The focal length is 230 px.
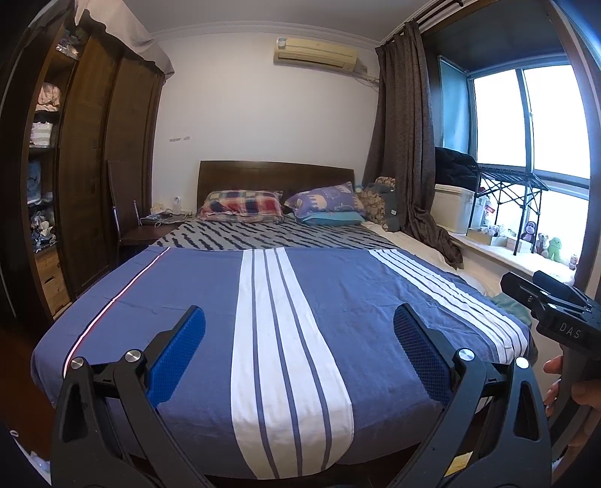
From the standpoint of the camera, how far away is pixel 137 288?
0.604 meters

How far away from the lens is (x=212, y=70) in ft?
5.658

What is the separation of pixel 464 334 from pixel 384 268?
1.731ft

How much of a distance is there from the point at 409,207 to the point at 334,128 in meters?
1.101

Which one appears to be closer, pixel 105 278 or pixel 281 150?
pixel 105 278

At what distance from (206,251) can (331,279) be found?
607mm

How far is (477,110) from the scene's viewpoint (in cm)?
151.6

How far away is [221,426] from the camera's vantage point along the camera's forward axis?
0.267 m

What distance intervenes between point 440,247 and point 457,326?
90.9cm

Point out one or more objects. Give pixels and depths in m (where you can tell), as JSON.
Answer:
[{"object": "dark wooden wardrobe", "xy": [98, 169]}, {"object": "bed", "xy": [338, 285], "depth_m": 0.788}, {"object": "curtain", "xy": [409, 149], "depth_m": 1.547}]

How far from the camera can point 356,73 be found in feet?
6.327

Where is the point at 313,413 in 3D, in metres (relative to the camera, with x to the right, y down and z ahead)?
(0.021, 0.282, 0.305)

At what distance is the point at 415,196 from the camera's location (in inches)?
61.66

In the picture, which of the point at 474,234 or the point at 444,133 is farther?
the point at 444,133

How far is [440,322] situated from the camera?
55.6 centimetres

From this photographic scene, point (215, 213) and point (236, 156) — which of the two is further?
point (236, 156)

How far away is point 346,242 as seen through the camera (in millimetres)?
1413

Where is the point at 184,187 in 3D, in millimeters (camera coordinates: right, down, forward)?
(-1142, -539, 2017)
